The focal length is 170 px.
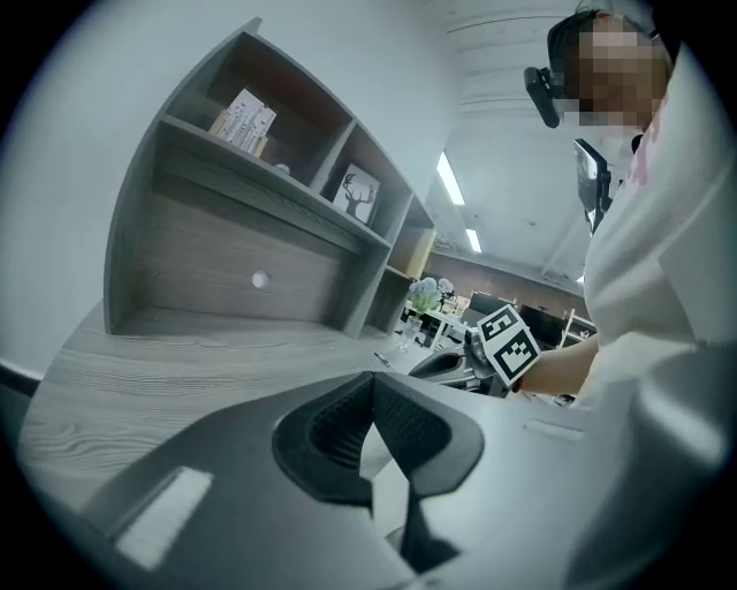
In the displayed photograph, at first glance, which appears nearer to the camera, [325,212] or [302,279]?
[325,212]

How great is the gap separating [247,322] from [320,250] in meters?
0.296

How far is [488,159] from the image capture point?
1.639 m

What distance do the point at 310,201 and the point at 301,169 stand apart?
13.9 centimetres

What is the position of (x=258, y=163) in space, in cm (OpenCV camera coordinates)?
(-18.3, -20.8, 21.8)

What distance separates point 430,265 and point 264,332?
5.508m

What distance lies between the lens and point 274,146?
315 mm

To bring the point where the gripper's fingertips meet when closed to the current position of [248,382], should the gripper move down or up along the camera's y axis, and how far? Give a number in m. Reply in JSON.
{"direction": "down", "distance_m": 0.093}

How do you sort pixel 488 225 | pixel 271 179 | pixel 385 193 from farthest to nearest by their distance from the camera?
pixel 488 225 > pixel 385 193 > pixel 271 179

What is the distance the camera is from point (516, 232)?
9.018 feet

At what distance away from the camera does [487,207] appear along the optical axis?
8.483ft

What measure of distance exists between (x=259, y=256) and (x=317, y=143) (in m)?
0.343

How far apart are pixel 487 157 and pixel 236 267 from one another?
8.907 feet

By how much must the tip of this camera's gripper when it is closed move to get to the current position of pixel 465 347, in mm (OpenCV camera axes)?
(145, 39, 141)

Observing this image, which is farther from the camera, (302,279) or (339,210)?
(302,279)

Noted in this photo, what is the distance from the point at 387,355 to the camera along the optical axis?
1.805ft

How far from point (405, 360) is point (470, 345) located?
1.181ft

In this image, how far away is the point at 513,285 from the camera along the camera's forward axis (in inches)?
151.66

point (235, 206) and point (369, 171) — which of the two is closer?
point (235, 206)

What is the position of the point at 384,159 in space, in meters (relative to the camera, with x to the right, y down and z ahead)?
(0.038, -0.364, 0.419)

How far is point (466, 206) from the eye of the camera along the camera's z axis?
2865mm

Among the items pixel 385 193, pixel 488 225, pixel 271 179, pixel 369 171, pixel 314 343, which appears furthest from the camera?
pixel 488 225

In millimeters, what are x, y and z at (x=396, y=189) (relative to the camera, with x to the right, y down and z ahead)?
(91, -351, 556)

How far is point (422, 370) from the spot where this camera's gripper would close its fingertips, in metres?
0.200

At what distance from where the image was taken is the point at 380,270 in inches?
22.43

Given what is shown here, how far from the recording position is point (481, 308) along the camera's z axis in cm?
223.7

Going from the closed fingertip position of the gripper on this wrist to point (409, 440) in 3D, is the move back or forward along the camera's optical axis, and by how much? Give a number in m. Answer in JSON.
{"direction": "back", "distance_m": 0.040}
